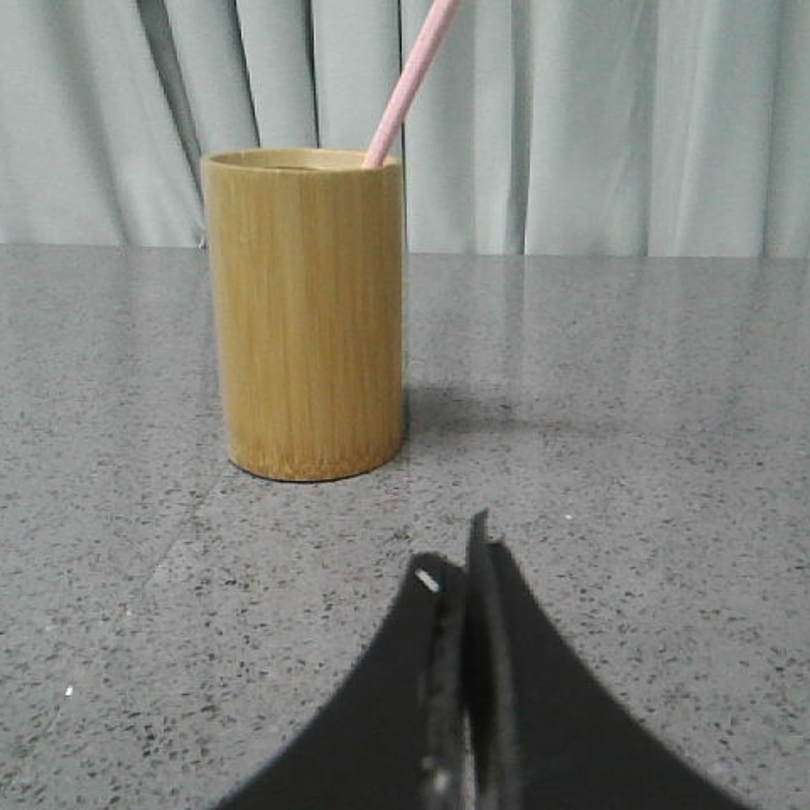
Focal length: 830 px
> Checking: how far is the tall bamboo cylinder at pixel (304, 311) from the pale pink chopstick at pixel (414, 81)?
Straight line: 9.7 centimetres.
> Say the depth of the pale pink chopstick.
Close to 31.7 centimetres.
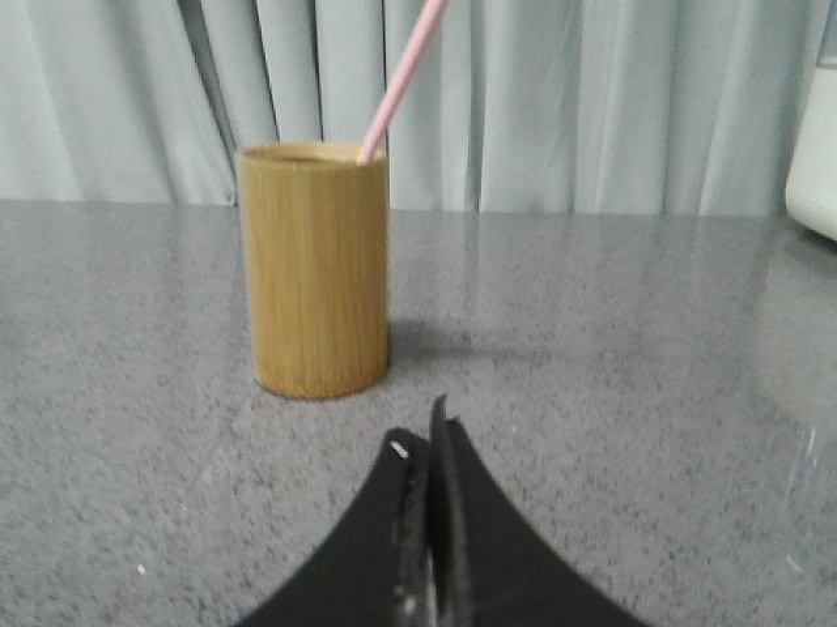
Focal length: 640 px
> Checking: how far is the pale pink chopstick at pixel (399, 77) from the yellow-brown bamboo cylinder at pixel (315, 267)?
Straight line: 10.4 centimetres.
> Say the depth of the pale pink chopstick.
Close to 32.1 centimetres.
